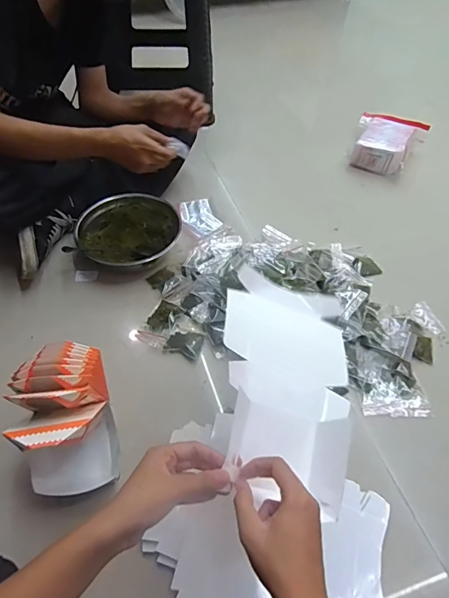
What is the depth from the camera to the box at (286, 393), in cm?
50.8
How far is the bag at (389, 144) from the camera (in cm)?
117.2
